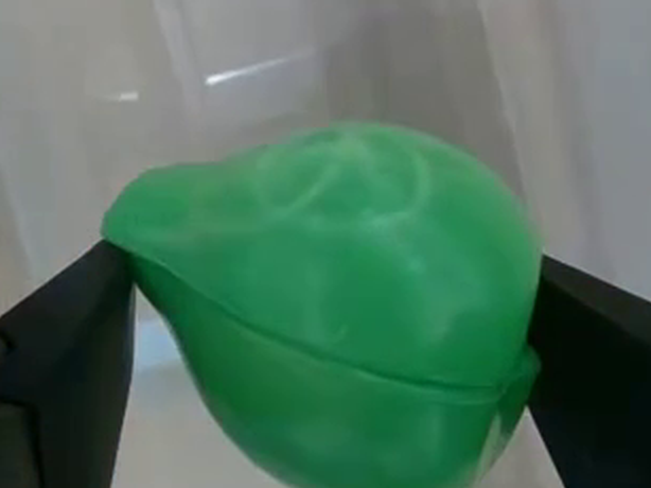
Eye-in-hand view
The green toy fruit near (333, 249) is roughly 4.6 cm across.
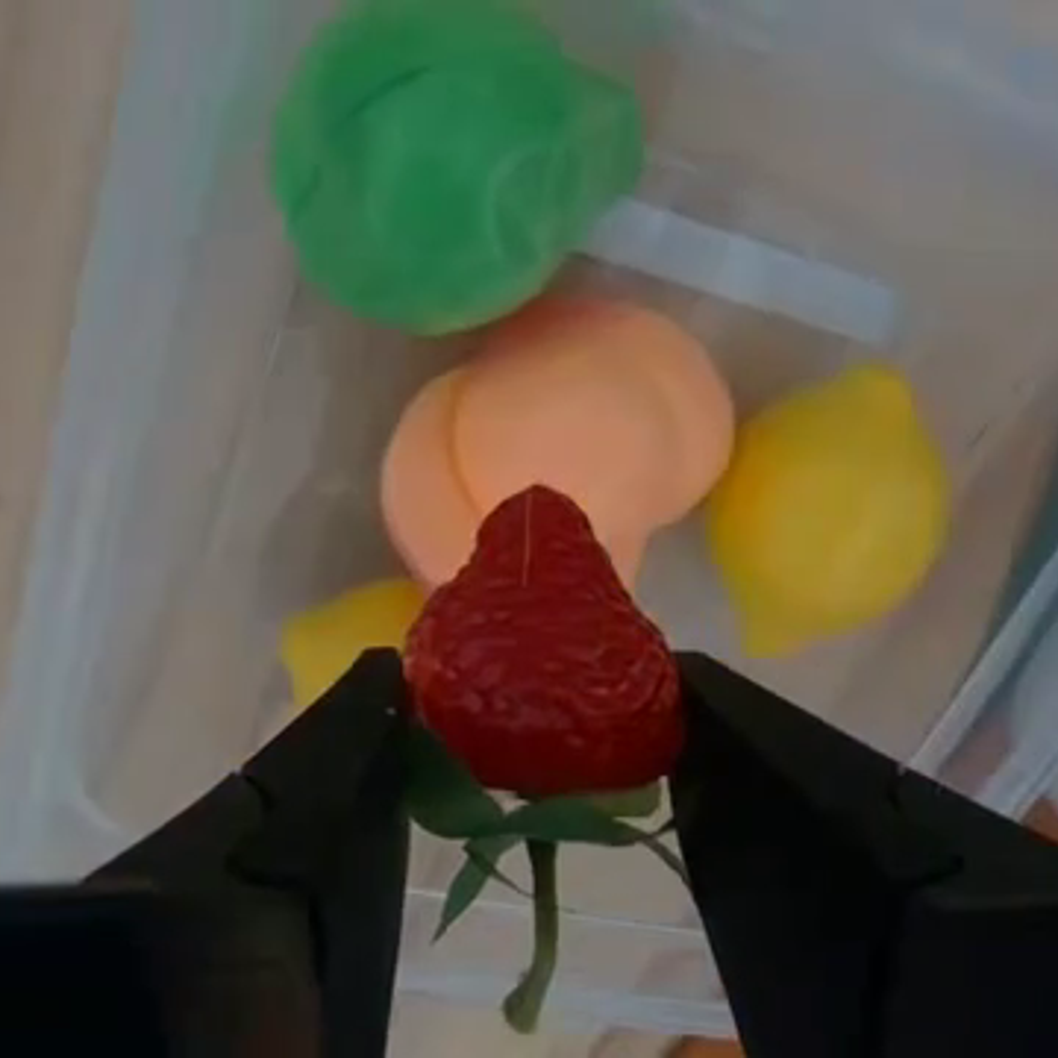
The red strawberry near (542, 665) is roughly 2.4 cm across.
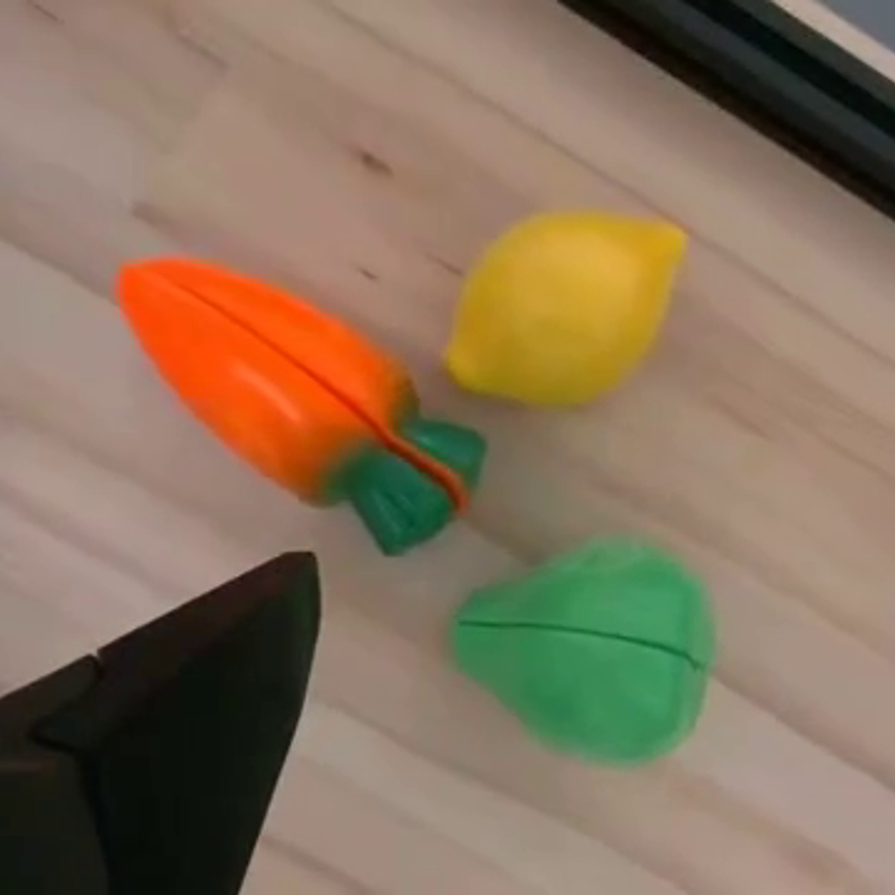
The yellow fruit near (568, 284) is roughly 4.4 cm across.
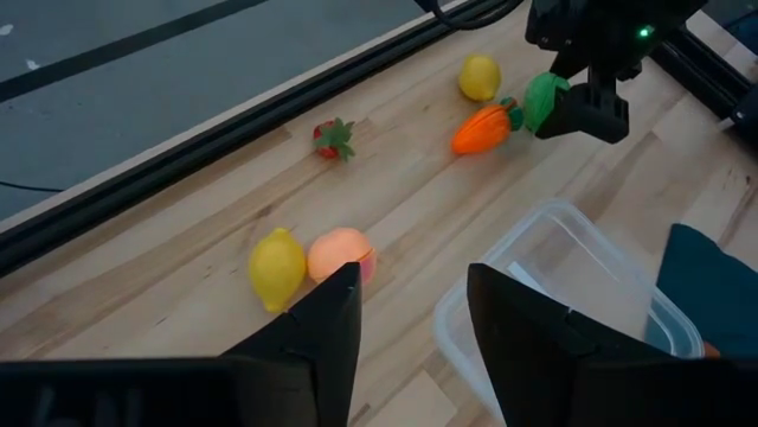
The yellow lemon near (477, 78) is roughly 4.2 cm across.
